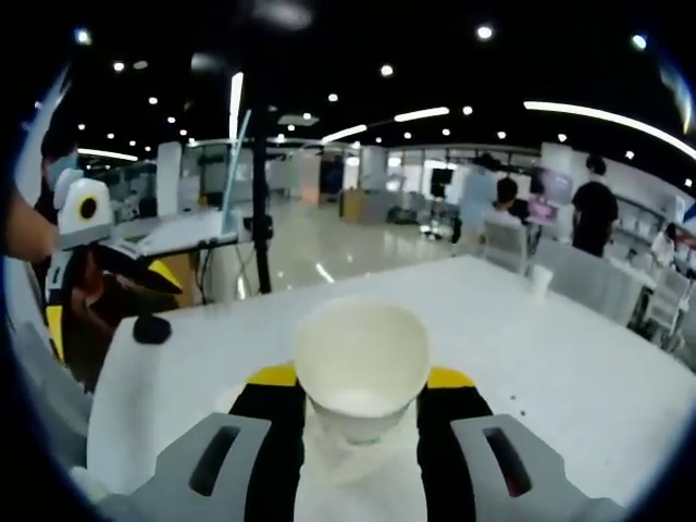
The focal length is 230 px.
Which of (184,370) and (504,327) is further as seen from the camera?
(504,327)

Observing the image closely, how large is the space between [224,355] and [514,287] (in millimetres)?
866

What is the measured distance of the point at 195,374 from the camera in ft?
0.88

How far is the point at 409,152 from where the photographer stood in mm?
5751

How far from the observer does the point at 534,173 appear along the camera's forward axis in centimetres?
222.6

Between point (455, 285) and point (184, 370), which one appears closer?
point (184, 370)

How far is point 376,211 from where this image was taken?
535.2 cm

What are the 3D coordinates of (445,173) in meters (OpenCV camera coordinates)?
(1.997, -2.010, 4.566)

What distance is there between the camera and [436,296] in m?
0.61

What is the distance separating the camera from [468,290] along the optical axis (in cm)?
64.2

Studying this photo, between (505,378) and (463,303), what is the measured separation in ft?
0.92

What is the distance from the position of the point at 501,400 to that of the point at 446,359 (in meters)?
0.13

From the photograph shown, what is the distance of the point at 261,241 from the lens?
610mm

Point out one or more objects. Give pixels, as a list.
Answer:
- held cup (361, 364)

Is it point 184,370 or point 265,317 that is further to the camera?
point 265,317

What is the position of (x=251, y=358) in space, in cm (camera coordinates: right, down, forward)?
(-17.2, 15.7, 33.2)

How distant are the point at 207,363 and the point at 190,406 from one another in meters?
0.09

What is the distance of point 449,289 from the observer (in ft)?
2.12
